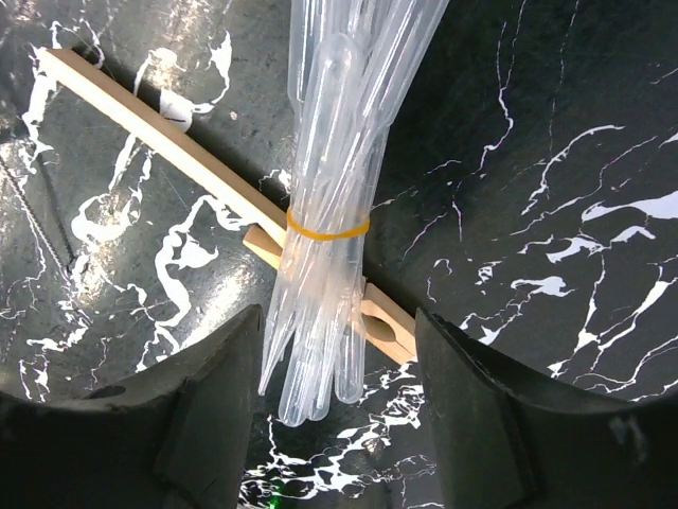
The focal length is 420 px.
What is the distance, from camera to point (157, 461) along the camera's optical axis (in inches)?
2.45

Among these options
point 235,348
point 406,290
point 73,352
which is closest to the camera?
point 235,348

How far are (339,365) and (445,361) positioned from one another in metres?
0.07

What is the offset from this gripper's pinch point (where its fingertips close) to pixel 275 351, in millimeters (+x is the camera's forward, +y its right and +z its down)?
(19, -25, 18)

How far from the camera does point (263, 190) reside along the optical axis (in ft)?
0.53

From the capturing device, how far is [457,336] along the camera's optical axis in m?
0.11

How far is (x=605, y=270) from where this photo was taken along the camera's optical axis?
0.16 m

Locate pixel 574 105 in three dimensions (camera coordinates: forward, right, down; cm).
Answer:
(12.8, 7.2, -4.8)

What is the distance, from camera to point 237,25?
0.13 metres

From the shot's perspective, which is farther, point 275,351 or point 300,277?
point 275,351

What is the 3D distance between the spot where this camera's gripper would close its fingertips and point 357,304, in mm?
13

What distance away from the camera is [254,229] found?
165 millimetres

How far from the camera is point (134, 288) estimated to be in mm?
203

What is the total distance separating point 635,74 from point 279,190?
121 millimetres

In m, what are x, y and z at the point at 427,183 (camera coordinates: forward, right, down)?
(0.150, 0.030, -0.027)

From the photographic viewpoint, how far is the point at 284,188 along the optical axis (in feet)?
0.53

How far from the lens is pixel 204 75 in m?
0.14

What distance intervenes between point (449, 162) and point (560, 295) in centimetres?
7.4

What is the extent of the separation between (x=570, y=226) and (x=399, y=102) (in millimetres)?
87

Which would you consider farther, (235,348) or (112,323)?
(112,323)

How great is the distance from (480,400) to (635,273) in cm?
12.1

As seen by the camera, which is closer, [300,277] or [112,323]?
[300,277]

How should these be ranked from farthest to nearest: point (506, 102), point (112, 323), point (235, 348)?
point (112, 323) → point (506, 102) → point (235, 348)

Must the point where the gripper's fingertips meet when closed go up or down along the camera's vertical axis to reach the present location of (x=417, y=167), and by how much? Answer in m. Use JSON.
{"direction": "up", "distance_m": 0.052}

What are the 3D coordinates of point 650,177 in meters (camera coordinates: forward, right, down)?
(0.137, 0.103, -0.027)

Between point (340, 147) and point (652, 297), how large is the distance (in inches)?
5.50

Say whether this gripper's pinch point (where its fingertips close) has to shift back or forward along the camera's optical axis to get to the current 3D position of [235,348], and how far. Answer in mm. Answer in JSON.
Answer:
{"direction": "back", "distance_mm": 43}
